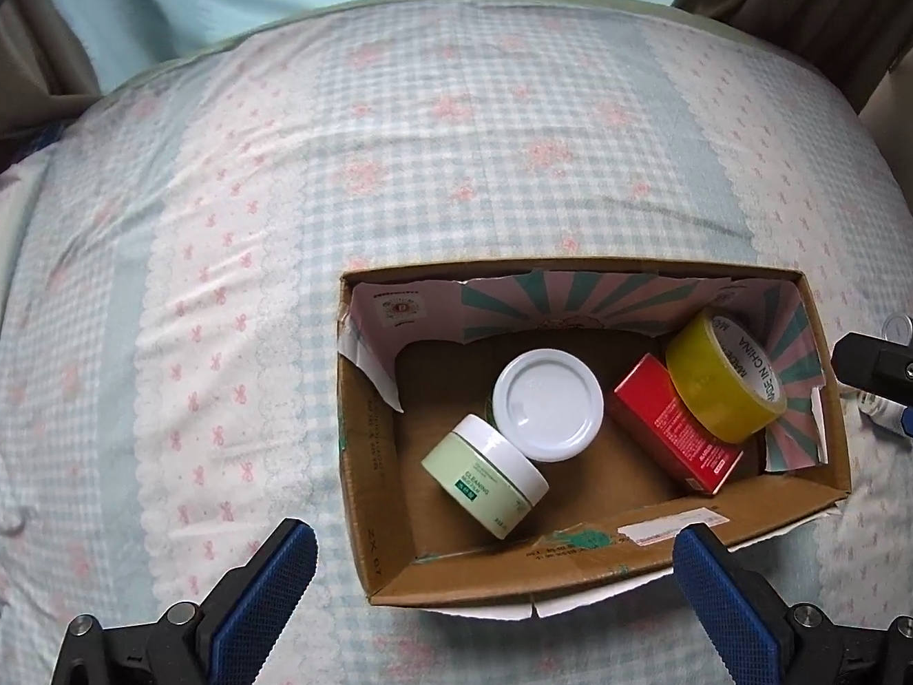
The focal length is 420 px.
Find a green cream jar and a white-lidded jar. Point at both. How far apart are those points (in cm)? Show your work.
Green cream jar: pixel (480, 482), depth: about 22.6 cm
White-lidded jar: pixel (549, 403), depth: about 25.3 cm
Difference in the image plane: about 5.9 cm
Depth difference = 25.3 - 22.6 = 2.7 cm
Total distance = sqrt(difference in the image plane^2 + depth difference^2) = sqrt(5.9^2 + 2.7^2) = 6.5 cm
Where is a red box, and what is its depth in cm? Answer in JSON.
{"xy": [676, 424], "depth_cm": 27.1}
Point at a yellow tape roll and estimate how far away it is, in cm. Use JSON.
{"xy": [724, 379], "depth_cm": 23.9}
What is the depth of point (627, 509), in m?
0.29
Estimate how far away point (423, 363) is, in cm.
29.8
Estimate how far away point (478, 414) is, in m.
0.30
